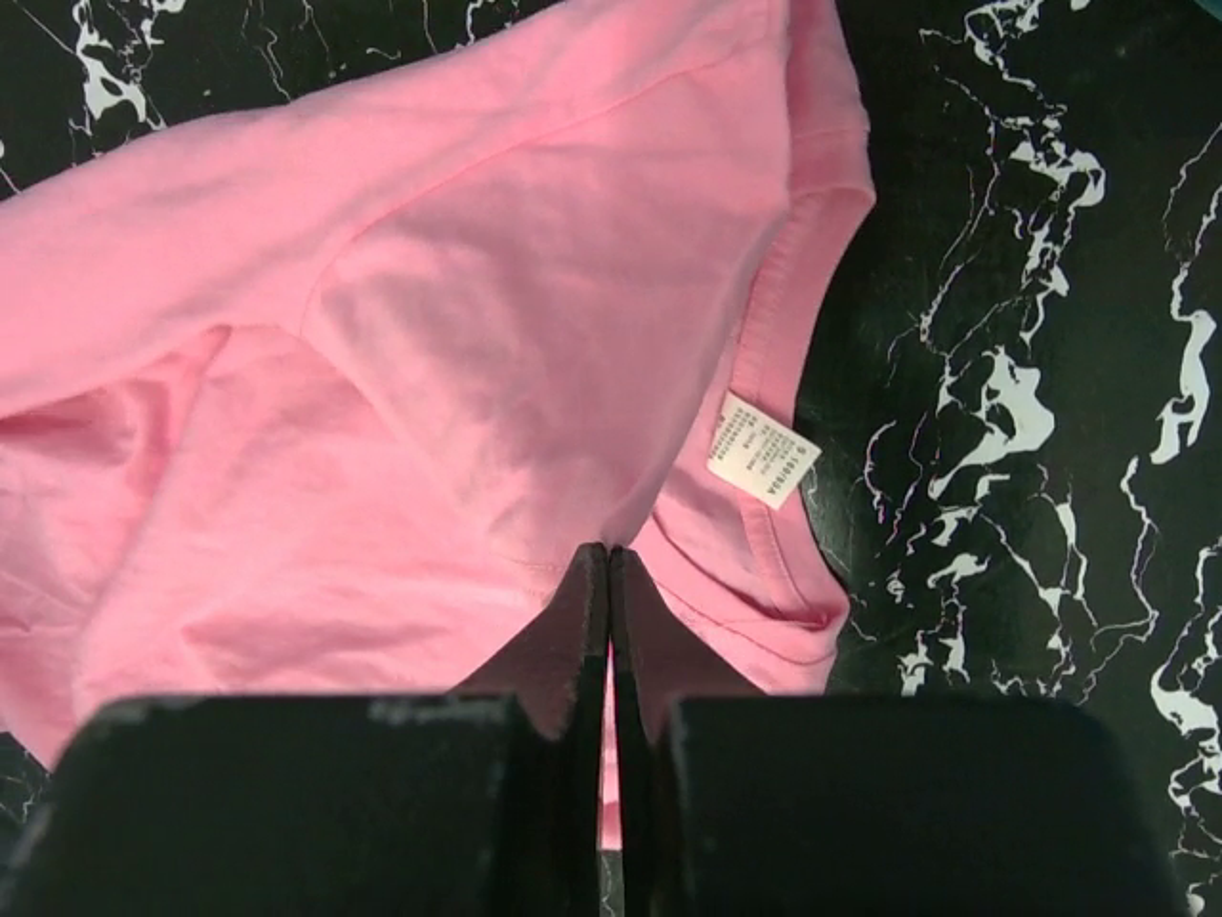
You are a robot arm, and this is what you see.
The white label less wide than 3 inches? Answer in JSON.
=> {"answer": true}
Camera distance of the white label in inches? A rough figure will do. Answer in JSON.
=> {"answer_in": 11}
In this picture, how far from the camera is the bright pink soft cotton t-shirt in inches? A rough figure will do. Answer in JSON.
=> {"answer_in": 10}
